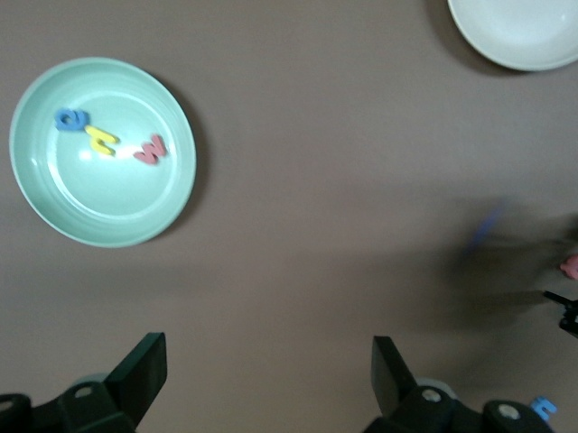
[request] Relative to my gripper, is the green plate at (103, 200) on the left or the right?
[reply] Left
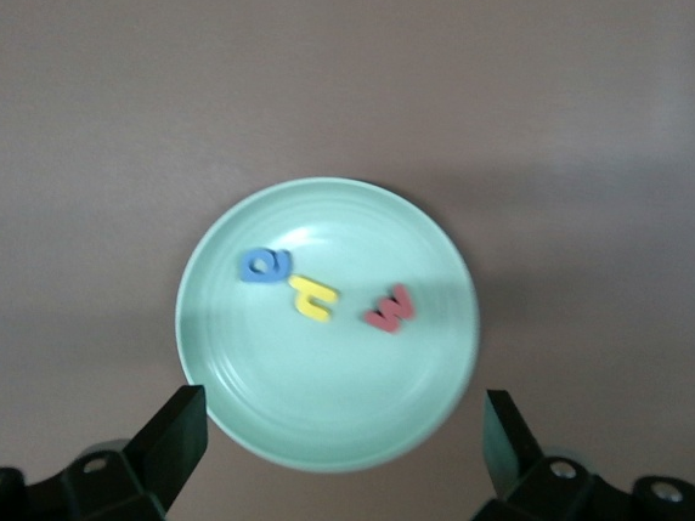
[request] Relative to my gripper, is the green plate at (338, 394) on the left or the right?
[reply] Left
